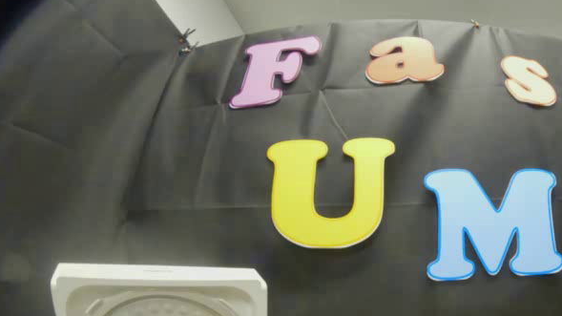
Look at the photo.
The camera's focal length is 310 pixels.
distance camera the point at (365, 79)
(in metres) The point at (365, 79) sits about 0.945 m away.
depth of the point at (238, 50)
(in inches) Close to 47.0 in.
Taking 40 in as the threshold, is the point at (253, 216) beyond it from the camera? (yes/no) No
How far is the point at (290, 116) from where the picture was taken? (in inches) 37.5 in from the camera.
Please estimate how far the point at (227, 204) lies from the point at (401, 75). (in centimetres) 69.5 cm
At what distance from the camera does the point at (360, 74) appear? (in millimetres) Looks like 962 mm.
